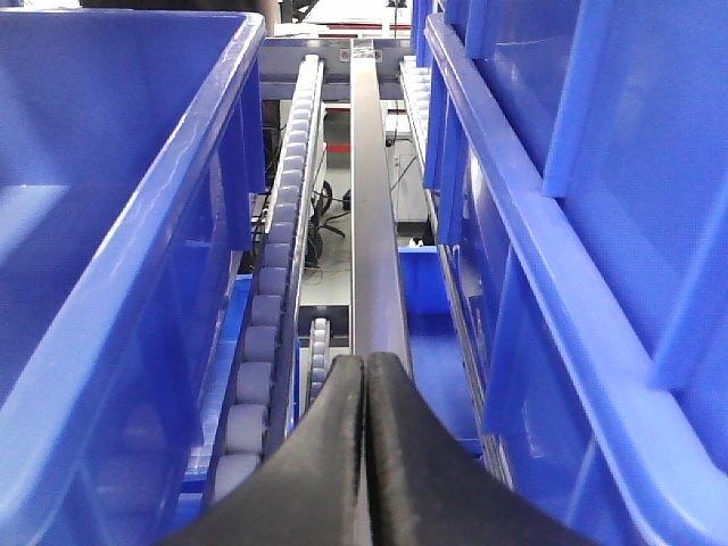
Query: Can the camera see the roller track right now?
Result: yes
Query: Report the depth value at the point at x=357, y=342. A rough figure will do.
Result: about 14 inches
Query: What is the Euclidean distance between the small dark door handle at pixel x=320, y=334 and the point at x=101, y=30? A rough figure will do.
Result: no small dark door handle in view
